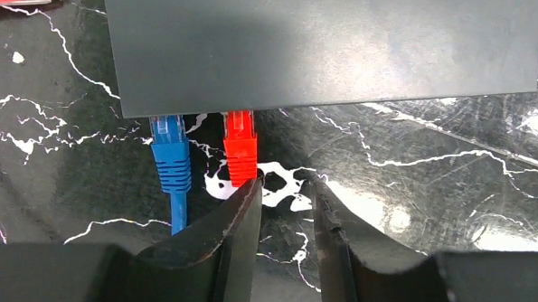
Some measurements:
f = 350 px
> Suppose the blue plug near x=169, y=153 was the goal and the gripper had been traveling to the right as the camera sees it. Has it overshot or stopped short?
Overshot.
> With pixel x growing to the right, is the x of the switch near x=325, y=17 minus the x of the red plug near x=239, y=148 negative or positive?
Positive.
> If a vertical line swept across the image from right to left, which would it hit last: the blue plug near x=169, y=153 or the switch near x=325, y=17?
The blue plug.
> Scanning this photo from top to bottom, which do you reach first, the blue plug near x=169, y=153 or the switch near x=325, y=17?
The switch.
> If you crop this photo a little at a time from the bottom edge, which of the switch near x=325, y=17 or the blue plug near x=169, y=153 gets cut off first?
The blue plug.
